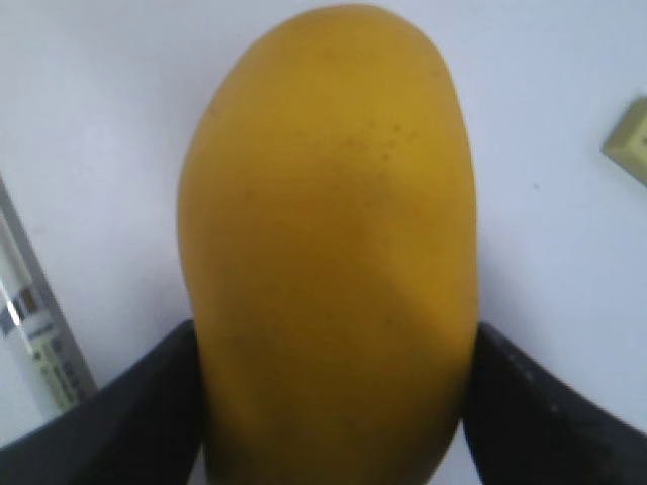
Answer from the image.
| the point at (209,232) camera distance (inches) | 3 |
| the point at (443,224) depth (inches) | 3 |
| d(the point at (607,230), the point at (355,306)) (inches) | 4 |
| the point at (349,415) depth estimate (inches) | 3 |
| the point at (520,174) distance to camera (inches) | 6 |
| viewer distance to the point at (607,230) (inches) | 6 |
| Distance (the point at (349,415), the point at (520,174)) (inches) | 4 |
